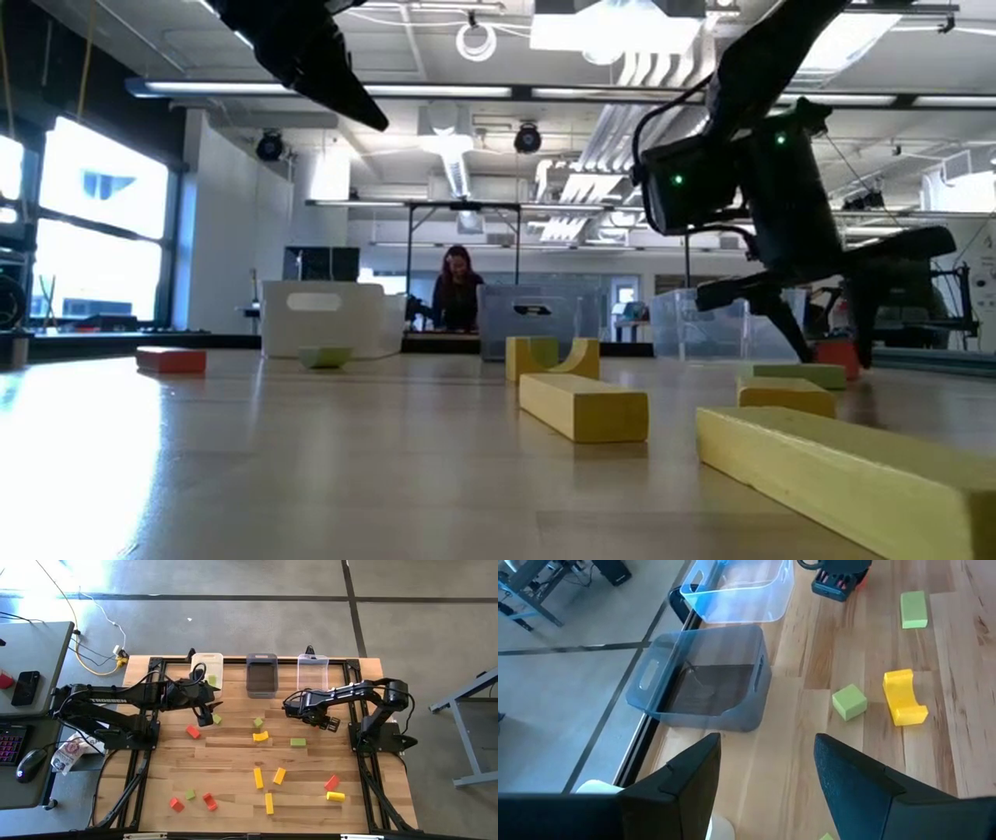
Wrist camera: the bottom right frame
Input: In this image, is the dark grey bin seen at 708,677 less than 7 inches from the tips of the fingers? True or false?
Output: false
